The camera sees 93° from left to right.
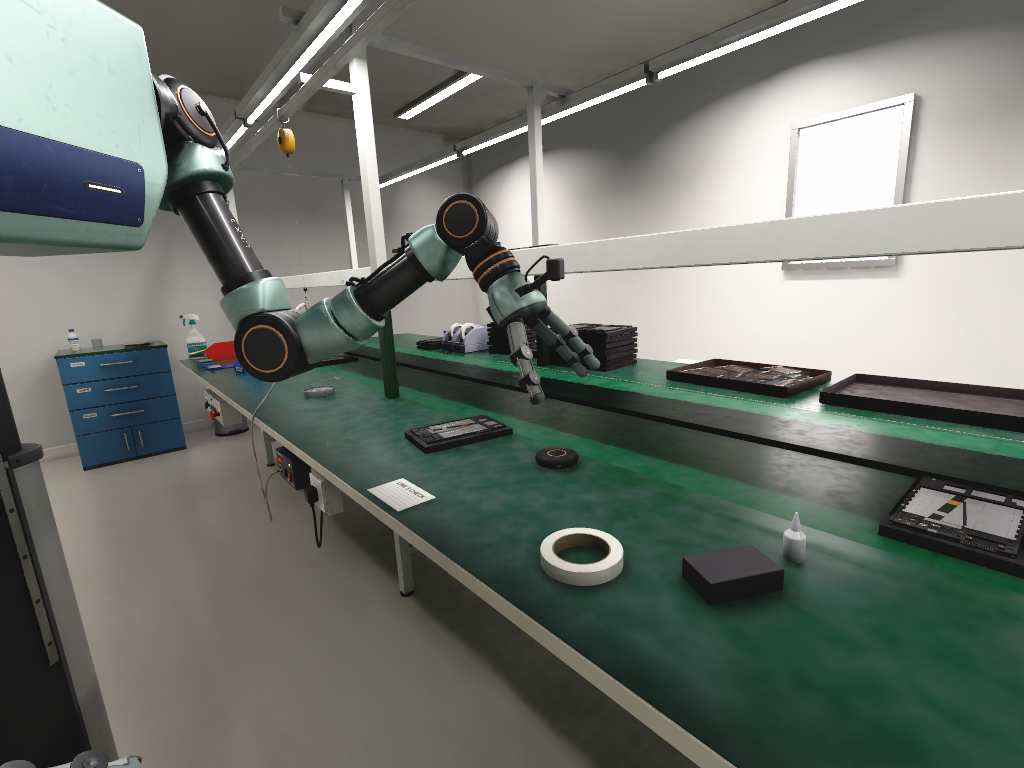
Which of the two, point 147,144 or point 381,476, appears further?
point 381,476

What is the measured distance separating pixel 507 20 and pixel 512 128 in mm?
1254

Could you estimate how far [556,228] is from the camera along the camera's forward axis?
15.328ft

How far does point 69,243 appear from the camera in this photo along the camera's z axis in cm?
48.3

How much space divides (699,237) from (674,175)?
10.839 feet

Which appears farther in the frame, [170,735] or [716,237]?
[170,735]

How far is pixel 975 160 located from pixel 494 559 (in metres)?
3.24

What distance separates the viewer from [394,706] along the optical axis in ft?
4.45

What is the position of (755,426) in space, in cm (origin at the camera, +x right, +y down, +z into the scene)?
(59.8, 10.4, 119.9)

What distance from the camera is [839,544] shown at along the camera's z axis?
679 mm

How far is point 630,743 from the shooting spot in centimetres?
121.5

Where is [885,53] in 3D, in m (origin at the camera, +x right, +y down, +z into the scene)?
(2.020, -1.787, 2.639)

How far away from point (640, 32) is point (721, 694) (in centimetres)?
389.1

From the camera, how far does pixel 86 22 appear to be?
0.48 meters

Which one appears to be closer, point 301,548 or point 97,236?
point 97,236

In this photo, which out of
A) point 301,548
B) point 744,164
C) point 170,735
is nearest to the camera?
point 170,735

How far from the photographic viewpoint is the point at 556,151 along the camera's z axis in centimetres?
450.8

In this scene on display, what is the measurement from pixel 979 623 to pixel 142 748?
177.8 centimetres

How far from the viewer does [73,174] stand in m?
0.47

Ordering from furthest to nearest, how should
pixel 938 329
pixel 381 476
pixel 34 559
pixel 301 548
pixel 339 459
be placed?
pixel 938 329, pixel 301 548, pixel 339 459, pixel 381 476, pixel 34 559

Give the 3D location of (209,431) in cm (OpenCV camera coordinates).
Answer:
(-257.1, 40.4, 414.9)

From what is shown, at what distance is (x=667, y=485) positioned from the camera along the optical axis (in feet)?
2.93

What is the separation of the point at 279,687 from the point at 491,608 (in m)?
0.69
